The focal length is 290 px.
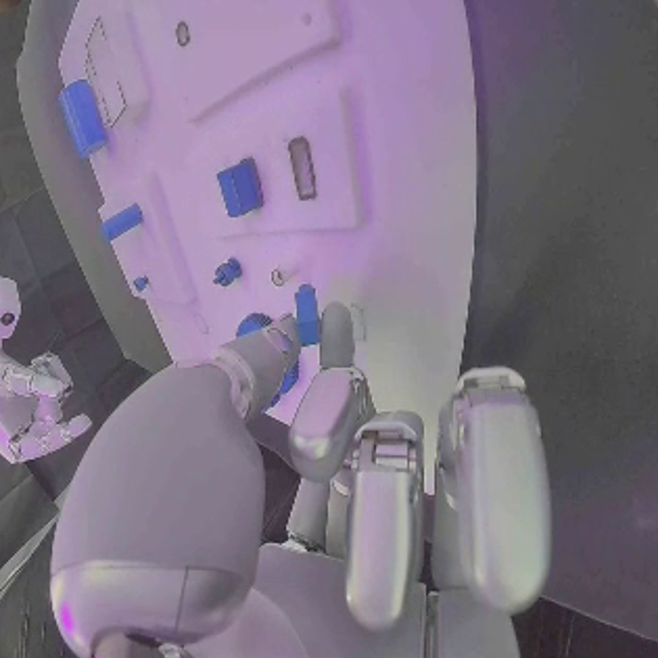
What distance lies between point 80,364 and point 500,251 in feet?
4.386

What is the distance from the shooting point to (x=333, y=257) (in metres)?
0.156

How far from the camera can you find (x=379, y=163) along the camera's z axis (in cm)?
12.0

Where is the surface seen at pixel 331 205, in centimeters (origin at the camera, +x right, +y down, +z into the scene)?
(0.2, -4.9, 13.7)

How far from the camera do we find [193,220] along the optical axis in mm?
201

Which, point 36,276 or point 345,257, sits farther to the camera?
point 36,276

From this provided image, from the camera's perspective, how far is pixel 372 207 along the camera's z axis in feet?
0.430

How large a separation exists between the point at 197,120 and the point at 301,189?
87mm

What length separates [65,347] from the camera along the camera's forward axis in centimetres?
81.9

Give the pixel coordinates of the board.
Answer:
(379, 11)

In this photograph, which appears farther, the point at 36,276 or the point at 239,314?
the point at 36,276

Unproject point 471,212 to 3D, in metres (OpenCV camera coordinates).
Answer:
(0.059, -0.040, 0.110)

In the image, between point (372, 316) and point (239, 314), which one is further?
point (239, 314)

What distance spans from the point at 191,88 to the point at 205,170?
0.044 m

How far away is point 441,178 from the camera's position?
4.33 inches

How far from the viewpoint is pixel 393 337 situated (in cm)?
15.7

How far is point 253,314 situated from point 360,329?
3.27 inches

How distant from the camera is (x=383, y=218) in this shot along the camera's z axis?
13.1 centimetres
